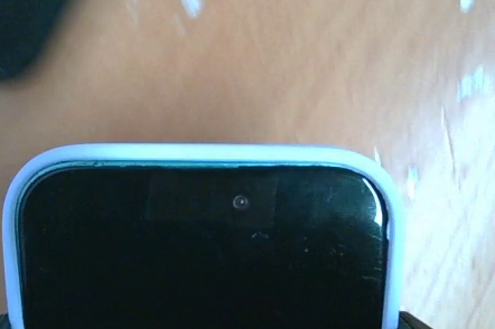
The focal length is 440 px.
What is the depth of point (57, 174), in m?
0.078
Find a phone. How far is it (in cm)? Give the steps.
Location: (204, 291)
Edge pixels: (7, 296), (399, 296)
Apparent size = 399 − 7 = 392 px
True size ≈ 7.2 cm
Depth = focal length × true size ÷ apparent size = 440 × 7.2 ÷ 392 = 8.1 cm
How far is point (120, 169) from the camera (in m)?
0.078
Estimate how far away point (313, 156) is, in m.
0.078
